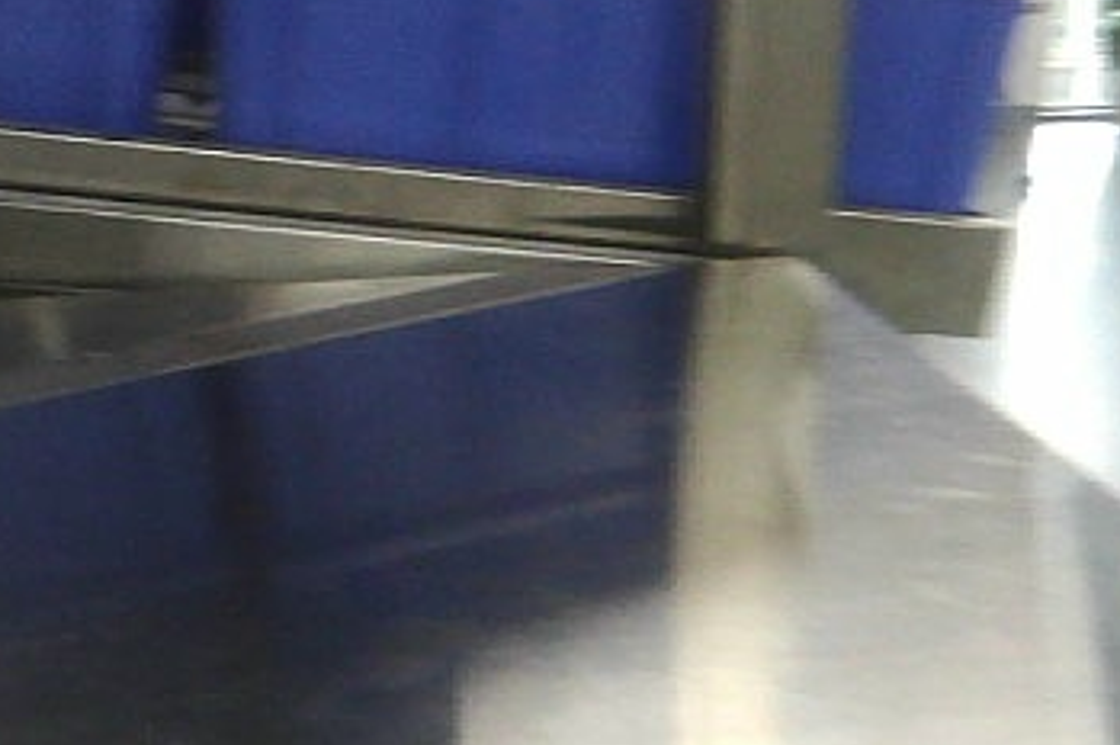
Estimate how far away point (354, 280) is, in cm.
83.5
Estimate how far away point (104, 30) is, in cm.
86.8
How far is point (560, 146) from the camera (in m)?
0.900
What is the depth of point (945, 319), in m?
0.942
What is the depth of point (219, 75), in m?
0.867
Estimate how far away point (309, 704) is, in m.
0.402
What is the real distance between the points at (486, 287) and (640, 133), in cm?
12.6
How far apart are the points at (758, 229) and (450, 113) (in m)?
0.188
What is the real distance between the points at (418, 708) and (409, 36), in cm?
57.2
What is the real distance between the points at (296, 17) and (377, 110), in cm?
6.4
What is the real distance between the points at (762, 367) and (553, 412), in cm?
13.6
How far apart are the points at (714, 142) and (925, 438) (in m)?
0.263
